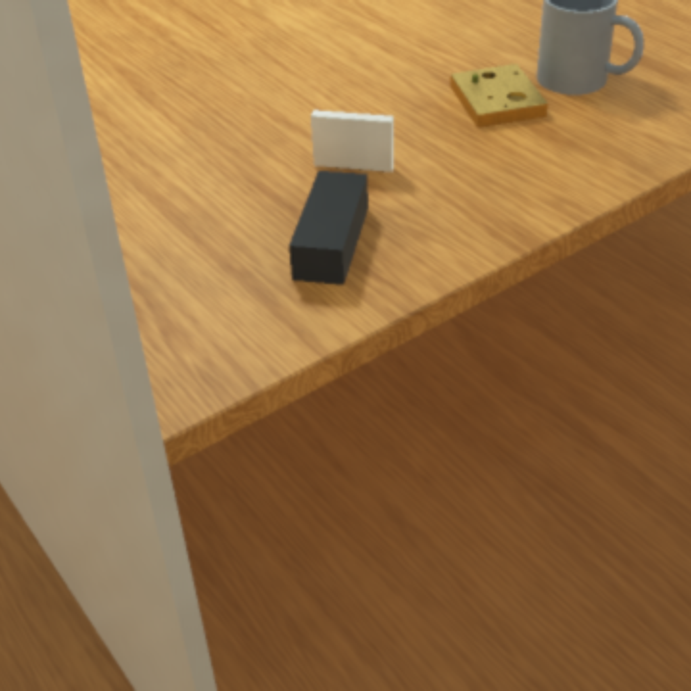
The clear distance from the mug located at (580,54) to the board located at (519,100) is 1.8 centimeters.
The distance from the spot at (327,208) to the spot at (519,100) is 30.1 centimeters.
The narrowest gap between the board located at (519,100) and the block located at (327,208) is 18.1 centimeters.
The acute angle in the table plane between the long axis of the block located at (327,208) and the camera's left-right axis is 79 degrees.
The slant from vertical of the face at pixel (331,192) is 90 degrees.
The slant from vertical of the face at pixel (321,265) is 0 degrees.
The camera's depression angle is 42 degrees.
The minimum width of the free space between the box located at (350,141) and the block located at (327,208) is 6.4 centimeters.
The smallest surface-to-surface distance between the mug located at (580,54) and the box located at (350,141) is 22.5 centimeters.
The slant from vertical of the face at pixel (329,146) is 0 degrees.
